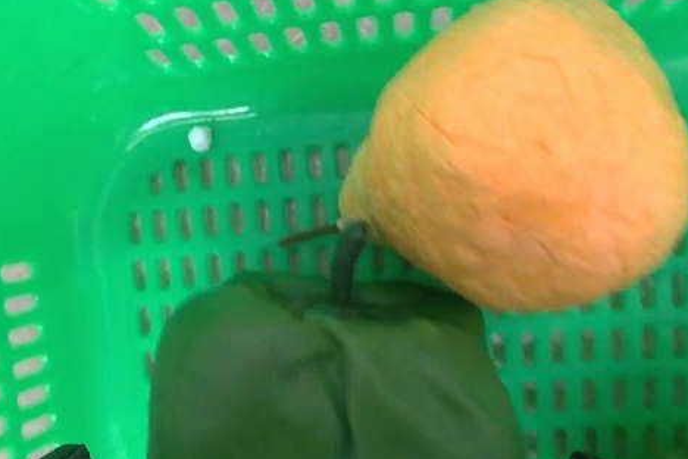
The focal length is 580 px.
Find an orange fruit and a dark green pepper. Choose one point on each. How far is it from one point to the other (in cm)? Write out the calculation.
Orange fruit: pixel (531, 149), depth ≈ 7.7 cm
Dark green pepper: pixel (325, 450), depth ≈ 8.8 cm
Offset across the image ≈ 5.1 cm
Depth offset = 8.8 - 7.7 = 1.1 cm
Straight-line distance = √(offset across the image² + depth offset²) = √(5.1² + 1.1²) = 5.2 cm
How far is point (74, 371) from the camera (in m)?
0.138
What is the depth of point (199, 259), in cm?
14.1
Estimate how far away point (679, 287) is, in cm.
12.9
